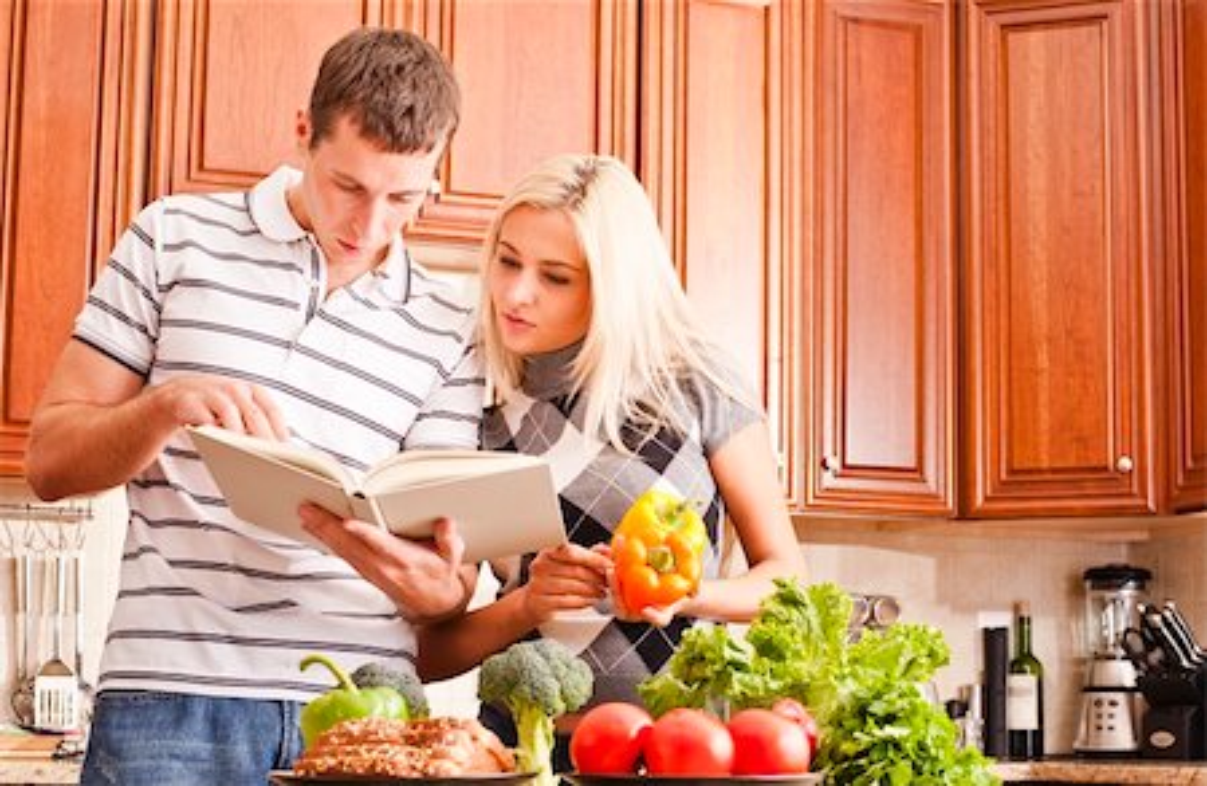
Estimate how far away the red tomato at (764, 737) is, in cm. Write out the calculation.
Opposite edges: (732, 742), (810, 742)
True size ≈ 7.0 cm
Size in pixels = 810 - 732 = 78 px
Focal length ≈ 2720 px
Depth = focal length · true size / size in pixels = 2720 · 7.0 / 78 = 244.1 cm
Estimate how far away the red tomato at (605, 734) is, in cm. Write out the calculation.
Opposite edges: (570, 737), (646, 737)
True size ≈ 7.0 cm
Size in pixels = 646 - 570 = 76 px
Depth = focal length · true size / size in pixels = 2720 · 7.0 / 76 = 250.5 cm
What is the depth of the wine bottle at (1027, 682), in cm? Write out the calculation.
Opposite edges: (1025, 607), (1024, 761)
True size ≈ 29.3 cm
Size in pixels = √((1025 - 1024)² + (761 - 607)²) = 154 px
Depth = focal length · true size / size in pixels = 2720 · 29.3 / 154 = 517.5 cm
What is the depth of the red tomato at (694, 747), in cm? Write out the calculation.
Opposite edges: (644, 744), (733, 744)
True size ≈ 7.9 cm
Size in pixels = 733 - 644 = 89 px
Depth = focal length · true size / size in pixels = 2720 · 7.9 / 89 = 241.4 cm
